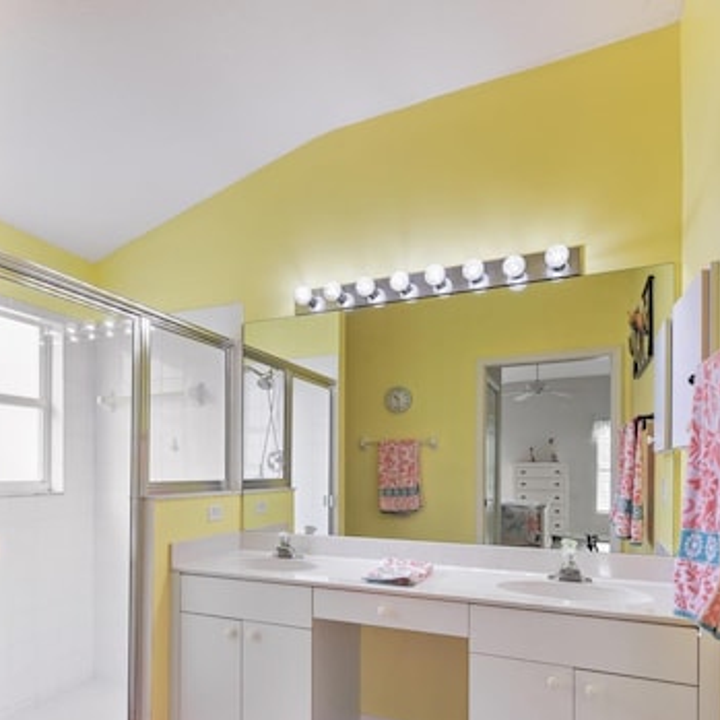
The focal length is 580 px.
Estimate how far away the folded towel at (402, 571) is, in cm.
225.1
